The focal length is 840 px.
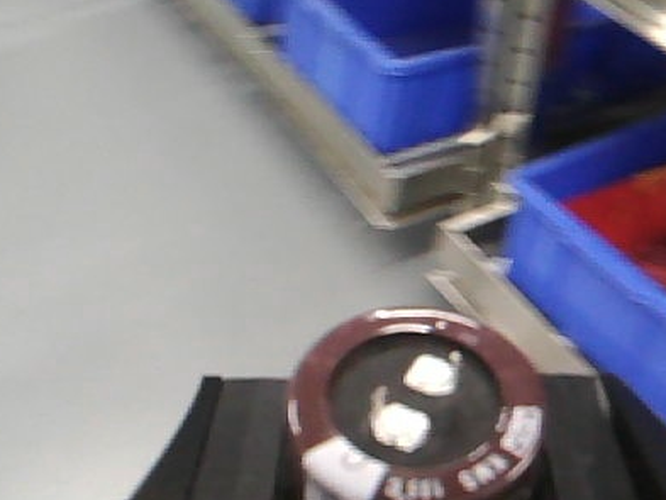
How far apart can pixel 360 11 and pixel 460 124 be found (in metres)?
0.454

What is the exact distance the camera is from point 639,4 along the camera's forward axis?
736 millimetres

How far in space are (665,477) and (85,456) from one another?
129.3 cm

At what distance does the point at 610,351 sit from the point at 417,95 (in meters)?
0.490

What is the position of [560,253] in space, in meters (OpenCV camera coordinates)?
(0.250, 0.004, 0.907)

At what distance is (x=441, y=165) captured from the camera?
4.366ft

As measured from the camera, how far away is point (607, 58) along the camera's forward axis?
5.044 ft

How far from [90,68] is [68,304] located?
0.696 meters

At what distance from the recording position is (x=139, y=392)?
136.5cm

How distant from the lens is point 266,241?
1535 millimetres

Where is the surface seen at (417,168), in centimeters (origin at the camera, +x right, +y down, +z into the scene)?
(13.7, -13.2, 134.3)

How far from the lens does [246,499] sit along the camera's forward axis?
9.8 centimetres

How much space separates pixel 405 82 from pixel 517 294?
0.336 metres

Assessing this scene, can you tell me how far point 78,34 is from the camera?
205.8cm

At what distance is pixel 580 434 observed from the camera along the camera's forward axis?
0.105m

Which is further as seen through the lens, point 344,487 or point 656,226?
point 656,226

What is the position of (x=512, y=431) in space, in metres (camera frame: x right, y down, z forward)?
(0.022, 0.022, 0.103)

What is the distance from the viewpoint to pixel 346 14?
1582mm

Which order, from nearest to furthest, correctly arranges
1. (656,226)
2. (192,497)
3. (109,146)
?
1. (192,497)
2. (656,226)
3. (109,146)

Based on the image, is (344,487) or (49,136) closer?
(344,487)

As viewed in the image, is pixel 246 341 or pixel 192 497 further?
pixel 246 341

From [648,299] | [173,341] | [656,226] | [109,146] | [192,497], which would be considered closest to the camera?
[192,497]

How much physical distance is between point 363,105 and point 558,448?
1.239m
